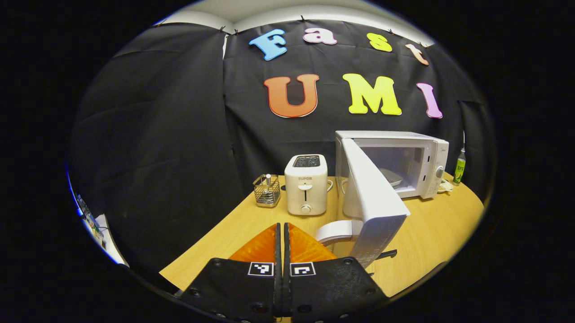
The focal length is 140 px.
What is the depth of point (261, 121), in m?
0.744
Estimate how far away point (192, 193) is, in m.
0.608
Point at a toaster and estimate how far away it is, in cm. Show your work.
Pixel: (306, 184)
Edges: (285, 186), (328, 184)
Size in the image = sqrt((328 - 285)^2 + (186 - 184)^2) = 43 px
Physical size: about 11.7 cm
Distance = focal length * physical size / size in the image = 140 * 11.7 / 43 = 38.1 cm
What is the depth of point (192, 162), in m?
0.602
